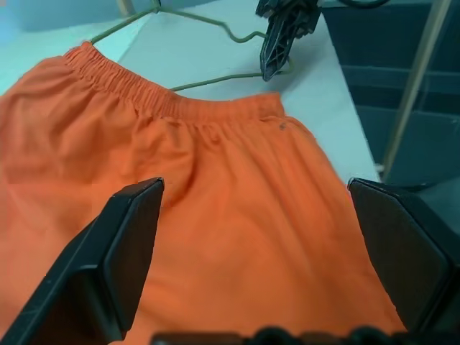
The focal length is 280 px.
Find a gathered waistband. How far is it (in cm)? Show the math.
Location: (109, 77)
Endpoints: (66, 64), (263, 117)
Size in pixels = √((263 − 66)² + (117 − 64)²) = 204 px
Physical size ≈ 20.0 cm
Distance from the camera = focal length × physical size / size in pixels = 280 × 20.0 / 204 = 27.5 cm
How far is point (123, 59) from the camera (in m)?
0.493
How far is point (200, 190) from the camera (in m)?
0.240
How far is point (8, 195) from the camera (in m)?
0.231
